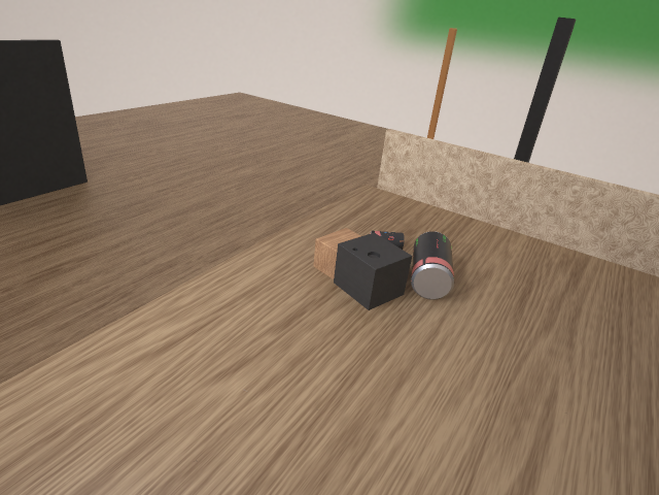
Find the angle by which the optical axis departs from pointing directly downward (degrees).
around 60 degrees
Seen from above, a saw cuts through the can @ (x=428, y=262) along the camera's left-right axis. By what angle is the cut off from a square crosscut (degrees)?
around 9 degrees
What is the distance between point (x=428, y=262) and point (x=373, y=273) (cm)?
around 10.2cm
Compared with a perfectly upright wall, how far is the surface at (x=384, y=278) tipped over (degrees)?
around 0 degrees
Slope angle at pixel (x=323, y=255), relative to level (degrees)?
around 90 degrees
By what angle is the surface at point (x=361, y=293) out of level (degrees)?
around 90 degrees
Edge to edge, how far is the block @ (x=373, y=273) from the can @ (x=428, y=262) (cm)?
around 0.6cm
